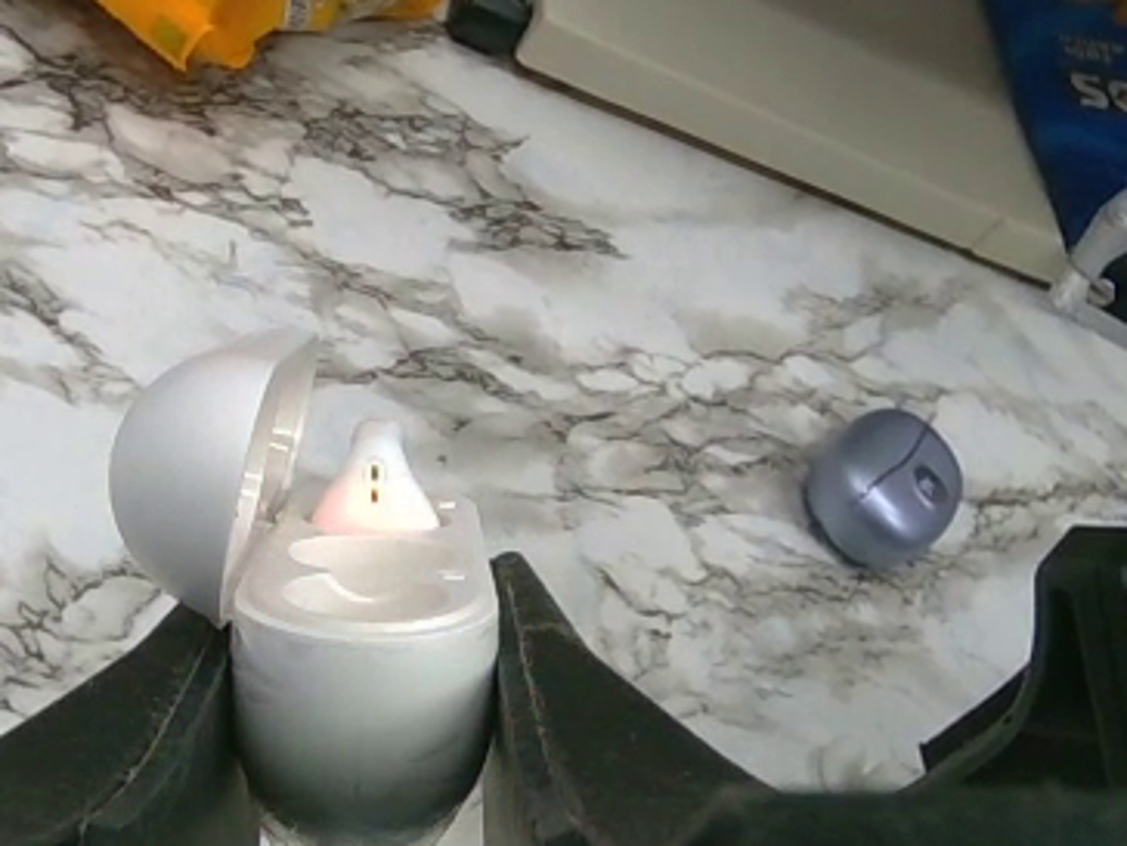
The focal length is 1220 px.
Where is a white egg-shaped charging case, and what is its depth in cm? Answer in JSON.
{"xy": [348, 587], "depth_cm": 10.9}
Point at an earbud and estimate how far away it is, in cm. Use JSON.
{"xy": [376, 494], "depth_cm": 13.3}
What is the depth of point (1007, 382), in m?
0.508
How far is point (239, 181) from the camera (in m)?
0.375
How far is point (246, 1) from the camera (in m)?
0.347
